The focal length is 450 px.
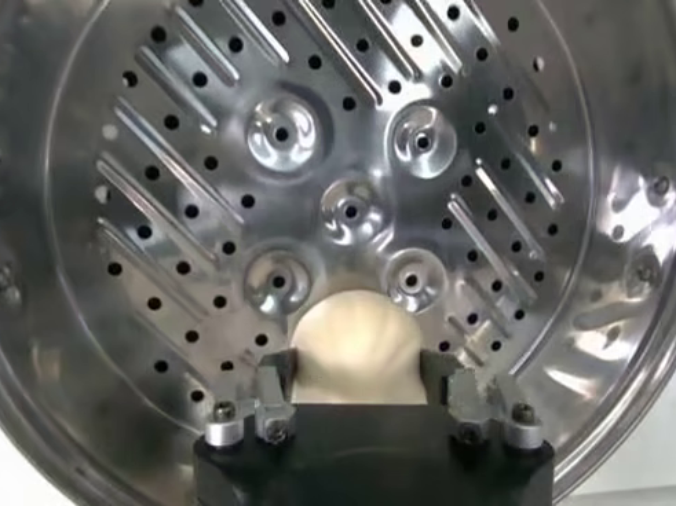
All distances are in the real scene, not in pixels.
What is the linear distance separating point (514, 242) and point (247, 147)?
0.515ft

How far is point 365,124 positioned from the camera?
0.729 ft

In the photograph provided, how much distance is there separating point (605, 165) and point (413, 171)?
107 mm

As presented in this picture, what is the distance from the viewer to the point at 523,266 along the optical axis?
258 mm

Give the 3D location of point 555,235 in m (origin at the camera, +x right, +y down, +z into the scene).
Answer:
(0.125, -0.010, 0.258)

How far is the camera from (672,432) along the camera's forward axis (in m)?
0.511

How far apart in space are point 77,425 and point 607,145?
0.925ft

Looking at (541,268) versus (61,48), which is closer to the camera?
(61,48)

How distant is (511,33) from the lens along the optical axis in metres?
0.230

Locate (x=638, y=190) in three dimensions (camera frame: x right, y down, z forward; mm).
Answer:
(154, -32, 230)

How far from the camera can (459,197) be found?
0.793ft

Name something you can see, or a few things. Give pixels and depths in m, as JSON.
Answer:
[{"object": "perforated floor", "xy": [306, 151], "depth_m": 0.217}]

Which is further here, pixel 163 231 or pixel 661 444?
pixel 661 444

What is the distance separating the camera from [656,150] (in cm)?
21.6

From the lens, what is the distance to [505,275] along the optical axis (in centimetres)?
25.7

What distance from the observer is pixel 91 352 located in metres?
0.196

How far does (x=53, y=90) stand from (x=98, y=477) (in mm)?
149
